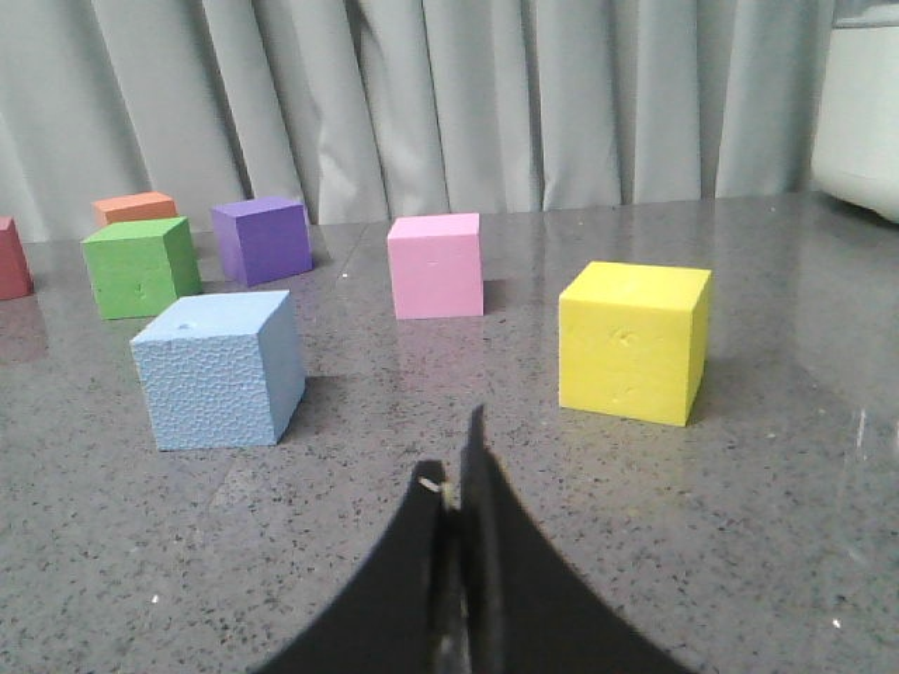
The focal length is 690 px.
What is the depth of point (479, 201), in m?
0.770
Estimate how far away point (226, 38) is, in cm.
70.4
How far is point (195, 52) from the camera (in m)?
0.718
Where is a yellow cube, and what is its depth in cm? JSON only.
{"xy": [635, 343], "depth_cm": 32.3}
